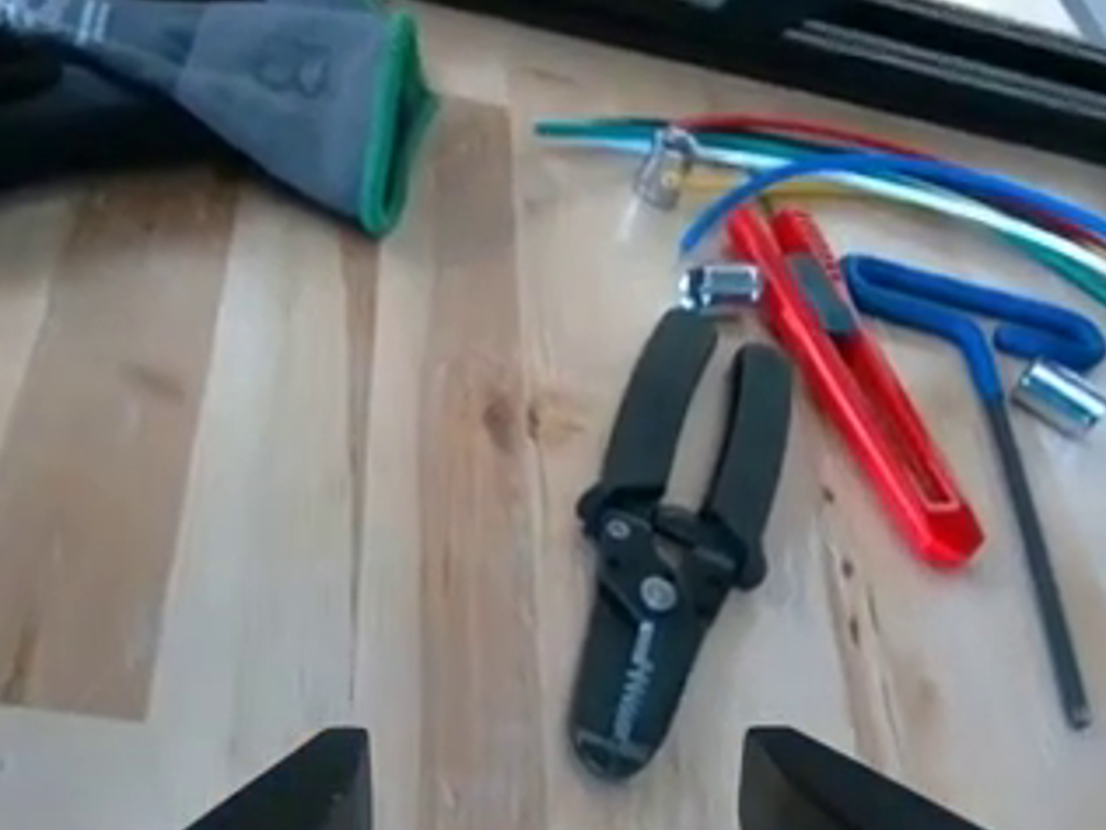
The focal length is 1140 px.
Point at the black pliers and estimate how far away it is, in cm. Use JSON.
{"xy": [677, 558], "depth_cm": 29.2}
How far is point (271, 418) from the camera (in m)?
0.294
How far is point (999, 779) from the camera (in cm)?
28.2
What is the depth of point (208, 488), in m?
0.276
